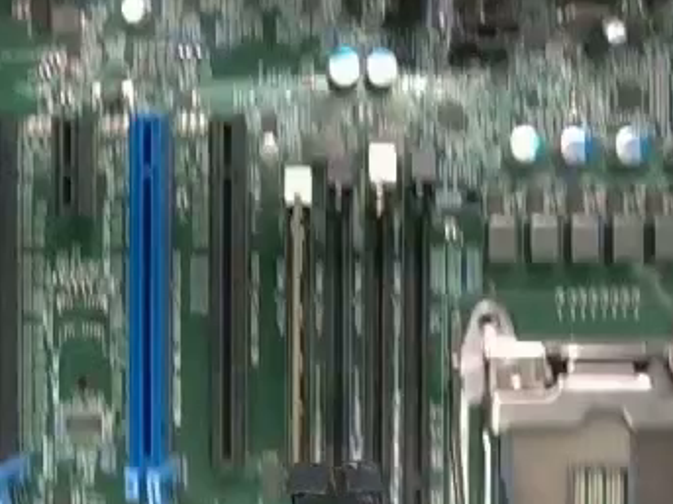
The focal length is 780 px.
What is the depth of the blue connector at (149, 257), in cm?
19.7
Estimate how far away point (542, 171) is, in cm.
20.0
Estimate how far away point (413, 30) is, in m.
0.201
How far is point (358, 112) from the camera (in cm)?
20.2
